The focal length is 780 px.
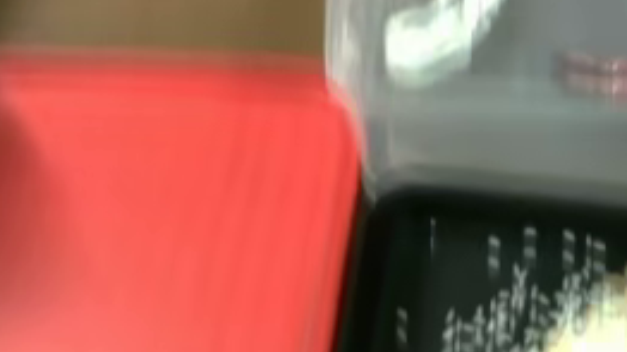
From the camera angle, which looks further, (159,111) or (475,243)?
(159,111)

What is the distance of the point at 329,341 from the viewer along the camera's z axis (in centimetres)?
38.6

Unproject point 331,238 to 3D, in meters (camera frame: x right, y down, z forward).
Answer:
(0.011, 0.033, 0.427)

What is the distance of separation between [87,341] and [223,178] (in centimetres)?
11.5

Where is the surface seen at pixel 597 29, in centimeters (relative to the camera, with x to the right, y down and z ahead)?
(17.7, -9.1, 47.0)

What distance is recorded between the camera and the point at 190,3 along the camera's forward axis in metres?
0.55

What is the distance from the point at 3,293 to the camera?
0.45m

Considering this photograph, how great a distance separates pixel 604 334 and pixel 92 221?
287 millimetres

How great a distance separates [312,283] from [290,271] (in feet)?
0.05

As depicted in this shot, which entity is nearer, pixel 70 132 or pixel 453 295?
pixel 453 295

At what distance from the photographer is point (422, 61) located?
45.5 centimetres

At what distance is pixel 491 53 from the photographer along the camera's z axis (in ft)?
1.55

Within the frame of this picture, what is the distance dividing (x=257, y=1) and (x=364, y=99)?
20.5 centimetres

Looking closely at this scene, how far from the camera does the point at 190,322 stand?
0.42m

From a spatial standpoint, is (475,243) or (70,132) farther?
(70,132)

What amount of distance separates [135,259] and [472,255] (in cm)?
18.6

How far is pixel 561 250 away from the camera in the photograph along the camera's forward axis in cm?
40.4

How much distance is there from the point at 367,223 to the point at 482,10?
157 mm

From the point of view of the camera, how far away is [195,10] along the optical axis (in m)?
0.54

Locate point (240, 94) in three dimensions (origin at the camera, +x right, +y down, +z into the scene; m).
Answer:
(-0.045, -0.052, 0.491)

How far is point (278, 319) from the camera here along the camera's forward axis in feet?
1.35
